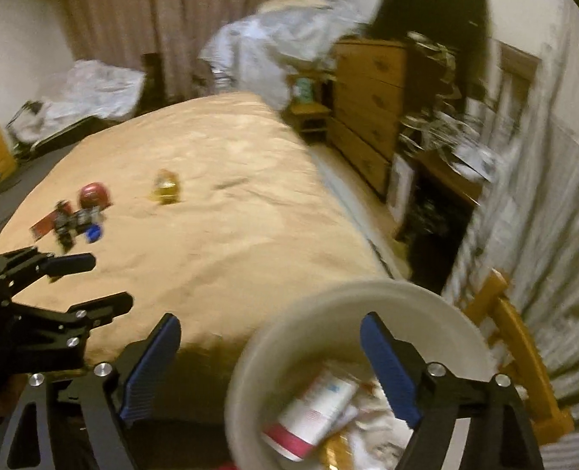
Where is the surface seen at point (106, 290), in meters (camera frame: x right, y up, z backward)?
(-0.273, -0.083, -0.314)

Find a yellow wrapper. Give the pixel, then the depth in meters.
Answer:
(167, 187), 0.458 meters

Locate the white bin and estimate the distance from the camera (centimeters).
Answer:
(441, 308), 23.7 centimeters

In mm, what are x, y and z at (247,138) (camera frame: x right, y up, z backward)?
(-113, 266, -676)

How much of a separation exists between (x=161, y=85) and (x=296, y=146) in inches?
91.45

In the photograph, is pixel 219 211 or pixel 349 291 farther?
pixel 219 211

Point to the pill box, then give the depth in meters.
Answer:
[313, 414], 0.272 meters

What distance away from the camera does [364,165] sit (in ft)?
4.71

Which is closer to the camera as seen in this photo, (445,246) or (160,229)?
(160,229)

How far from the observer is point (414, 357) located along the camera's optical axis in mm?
84

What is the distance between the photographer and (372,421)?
0.28m

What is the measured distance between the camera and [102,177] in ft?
2.09

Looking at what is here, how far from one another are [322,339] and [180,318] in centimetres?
17.4

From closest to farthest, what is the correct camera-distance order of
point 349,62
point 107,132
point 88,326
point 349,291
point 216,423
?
point 88,326 < point 349,291 < point 216,423 < point 107,132 < point 349,62

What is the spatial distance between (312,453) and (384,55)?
138.8cm

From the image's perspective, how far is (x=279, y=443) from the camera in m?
0.24

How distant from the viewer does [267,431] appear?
0.25 metres

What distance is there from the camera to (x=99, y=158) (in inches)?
31.11

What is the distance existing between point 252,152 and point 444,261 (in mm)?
641

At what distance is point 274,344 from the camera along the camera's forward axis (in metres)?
0.24
